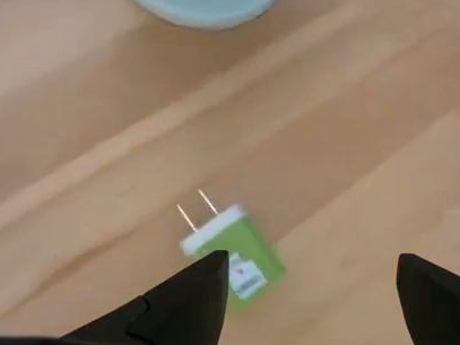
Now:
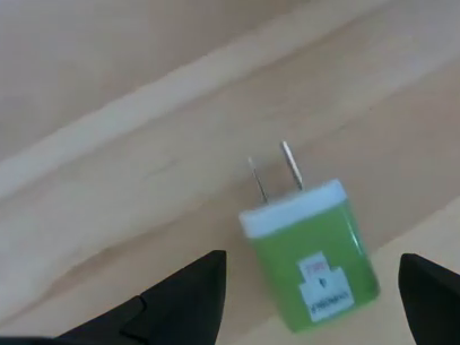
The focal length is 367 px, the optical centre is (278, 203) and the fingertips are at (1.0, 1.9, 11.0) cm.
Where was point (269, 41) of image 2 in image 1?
[190, 105]
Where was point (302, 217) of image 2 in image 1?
[218, 232]
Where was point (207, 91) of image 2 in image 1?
[150, 141]
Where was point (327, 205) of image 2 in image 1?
[233, 221]
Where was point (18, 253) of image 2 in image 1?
[15, 263]
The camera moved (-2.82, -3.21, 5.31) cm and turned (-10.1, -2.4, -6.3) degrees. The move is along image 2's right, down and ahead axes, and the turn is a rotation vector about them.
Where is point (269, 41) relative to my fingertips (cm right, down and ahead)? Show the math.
In image 1: (190, 105)
Lens distortion: small
Without the rotation = (190, 105) rotated by (10.1, 2.4, 6.3) degrees = (216, 24)
Parallax in x = 216 - 269 = -53 px
Pixels from centre = 216 - 278 = -62 px
Depth = (focal length * move right - pixels from centre * move ahead) / parallax = (367 * (-2.82) - (-62) * 5.31) / (-53) = (-1034.94 - (-329.22)) / (-53) = -705.72 / (-53) = 13.3 cm
Right of the camera = (x - centre x) * depth / focal length = (269 - 278) * 13.3 / 367 = -0.3 cm
Down from the camera = (y - centre y) * depth / focal length = (41 - 203) * 13.3 / 367 = -5.9 cm
From the fingertips = (right, down, depth) - fingertips = (-0.3, -5.9, 13.3) - (1.0, 1.9, 11.0) = (-1.3, -7.8, 2.3) cm
Between the fingers? no
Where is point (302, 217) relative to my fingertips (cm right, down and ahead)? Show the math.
In image 1: (218, 232)
Lens distortion: small
Without the rotation = (218, 232) rotated by (10.1, 2.4, 6.3) degrees = (234, 161)
Parallax in x = 234 - 302 = -68 px
Pixels from centre = 234 - 278 = -44 px
Depth = (focal length * move right - pixels from centre * move ahead) / parallax = (367 * (-2.82) - (-44) * 5.31) / (-68) = (-1034.94 - (-233.64)) / (-68) = -801.3 / (-68) = 11.8 cm
Right of the camera = (x - centre x) * depth / focal length = (302 - 278) * 11.8 / 367 = 0.8 cm
Down from the camera = (y - centre y) * depth / focal length = (217 - 203) * 11.8 / 367 = 0.5 cm
From the fingertips = (right, down, depth) - fingertips = (0.8, 0.5, 11.8) - (1.0, 1.9, 11.0) = (-0.2, -1.4, 0.8) cm
Between the fingers? maybe
